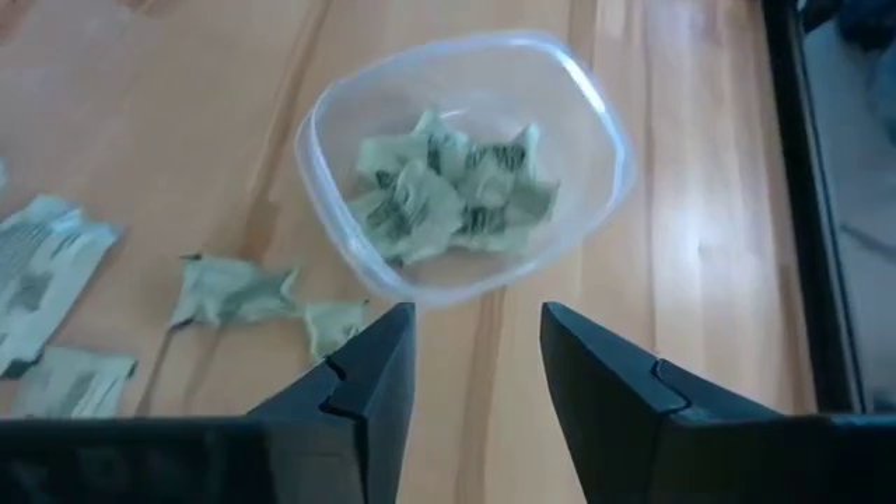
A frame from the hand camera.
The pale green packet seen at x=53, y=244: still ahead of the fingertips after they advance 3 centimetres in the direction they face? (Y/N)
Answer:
Y
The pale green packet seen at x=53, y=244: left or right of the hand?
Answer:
left
